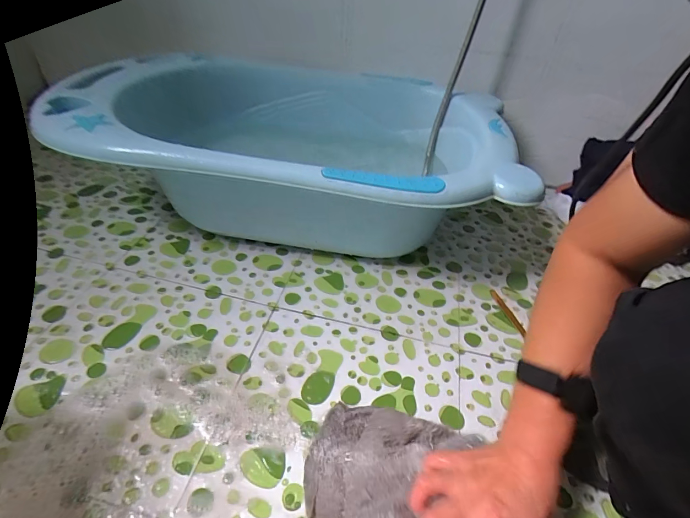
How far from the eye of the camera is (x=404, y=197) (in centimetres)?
48.6

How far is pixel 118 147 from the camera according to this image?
49.9 centimetres

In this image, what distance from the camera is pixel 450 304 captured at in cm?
62.5

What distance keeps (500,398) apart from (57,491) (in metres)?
0.536

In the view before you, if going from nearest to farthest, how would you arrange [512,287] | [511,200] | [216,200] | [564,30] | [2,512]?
[2,512] < [511,200] < [216,200] < [512,287] < [564,30]

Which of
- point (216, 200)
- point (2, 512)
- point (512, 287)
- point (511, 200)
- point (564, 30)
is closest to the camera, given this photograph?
point (2, 512)

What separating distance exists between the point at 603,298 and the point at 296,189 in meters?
0.378

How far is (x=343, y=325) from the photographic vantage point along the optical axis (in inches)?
22.64

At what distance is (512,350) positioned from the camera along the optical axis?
22.05 inches

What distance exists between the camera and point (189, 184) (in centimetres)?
54.6

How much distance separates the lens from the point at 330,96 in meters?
0.832

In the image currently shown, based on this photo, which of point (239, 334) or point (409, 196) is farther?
point (239, 334)

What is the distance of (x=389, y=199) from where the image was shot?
489mm

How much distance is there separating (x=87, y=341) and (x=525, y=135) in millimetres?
957

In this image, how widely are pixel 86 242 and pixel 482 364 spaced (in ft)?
2.320

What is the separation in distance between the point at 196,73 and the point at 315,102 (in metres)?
0.265

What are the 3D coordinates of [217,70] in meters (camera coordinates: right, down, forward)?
(-0.281, -0.414, 0.795)

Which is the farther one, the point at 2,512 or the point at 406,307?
the point at 406,307

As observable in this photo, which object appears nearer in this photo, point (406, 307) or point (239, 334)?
point (239, 334)

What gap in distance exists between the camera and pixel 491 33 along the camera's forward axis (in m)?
0.737

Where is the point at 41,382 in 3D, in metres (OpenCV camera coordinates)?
(-0.392, 0.160, 0.466)

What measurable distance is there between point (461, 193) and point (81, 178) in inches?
31.34

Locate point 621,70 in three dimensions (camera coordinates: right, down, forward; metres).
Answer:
(0.594, -0.403, 0.773)
